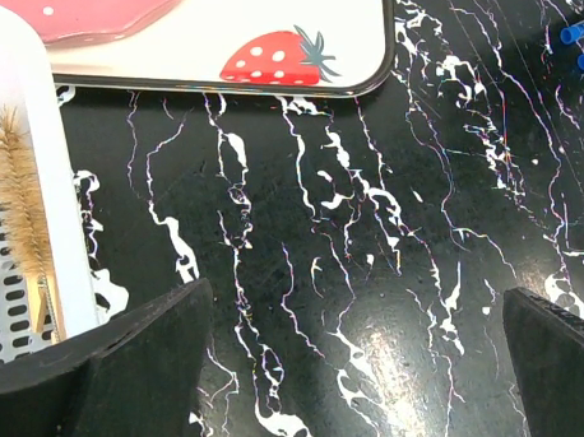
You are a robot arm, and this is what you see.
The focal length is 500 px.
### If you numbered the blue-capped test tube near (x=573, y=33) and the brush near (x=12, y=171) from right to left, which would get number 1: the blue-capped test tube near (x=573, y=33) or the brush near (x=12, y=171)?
the blue-capped test tube

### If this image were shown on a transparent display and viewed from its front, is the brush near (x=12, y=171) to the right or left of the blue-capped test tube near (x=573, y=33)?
left

